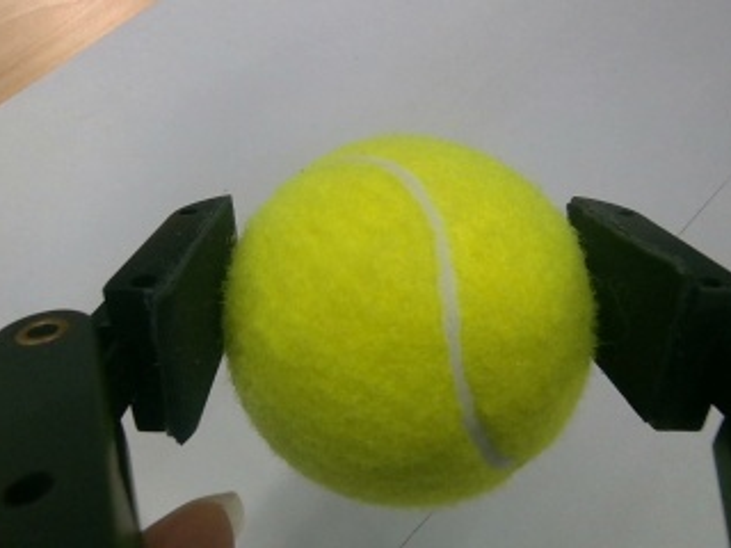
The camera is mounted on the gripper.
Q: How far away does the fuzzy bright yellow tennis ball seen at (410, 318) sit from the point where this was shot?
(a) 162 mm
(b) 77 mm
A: (b)
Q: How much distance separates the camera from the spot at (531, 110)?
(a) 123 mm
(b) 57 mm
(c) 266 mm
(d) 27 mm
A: (c)
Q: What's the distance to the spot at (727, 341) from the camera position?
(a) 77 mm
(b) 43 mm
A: (a)
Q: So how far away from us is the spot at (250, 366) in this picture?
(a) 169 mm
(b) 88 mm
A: (b)
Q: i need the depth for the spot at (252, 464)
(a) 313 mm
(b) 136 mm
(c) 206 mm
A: (c)
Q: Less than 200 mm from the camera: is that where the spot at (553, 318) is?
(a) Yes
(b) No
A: (a)
